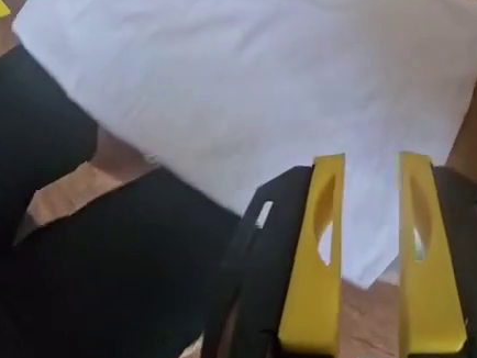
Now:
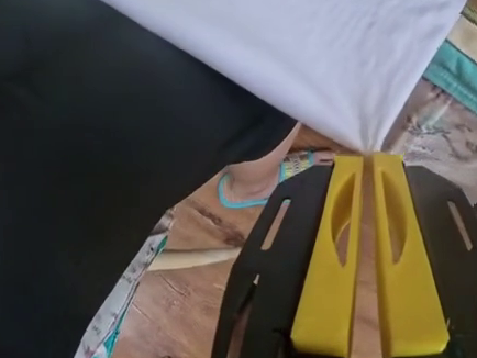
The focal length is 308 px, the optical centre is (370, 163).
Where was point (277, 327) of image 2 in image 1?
on the gripper
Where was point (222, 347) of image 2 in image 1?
on the gripper
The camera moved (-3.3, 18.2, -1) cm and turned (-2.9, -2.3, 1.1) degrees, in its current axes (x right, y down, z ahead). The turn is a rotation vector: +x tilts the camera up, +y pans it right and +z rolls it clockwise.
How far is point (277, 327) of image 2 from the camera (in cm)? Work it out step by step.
In image 1: it moves with the camera, so can't triangulate
Depth ~ 6.1 cm
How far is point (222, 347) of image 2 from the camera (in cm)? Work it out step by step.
In image 1: it moves with the camera, so can't triangulate
Depth ~ 5.7 cm
